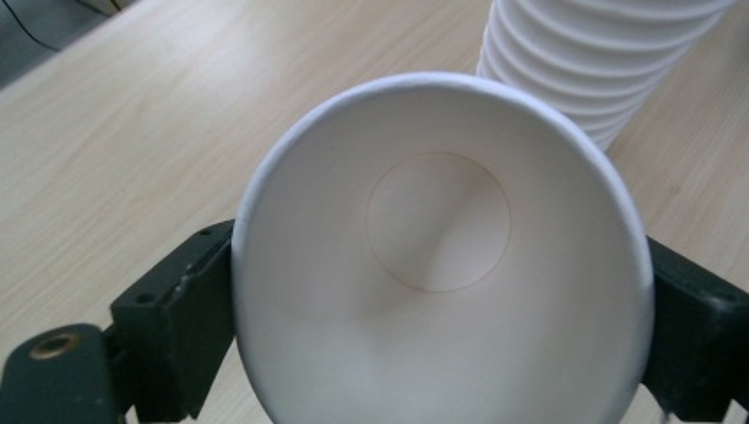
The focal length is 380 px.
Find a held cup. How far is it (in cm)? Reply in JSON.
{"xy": [442, 257], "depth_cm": 11.2}
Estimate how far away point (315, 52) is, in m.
0.299
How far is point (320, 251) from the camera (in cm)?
9.8
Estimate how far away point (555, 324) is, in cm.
8.8
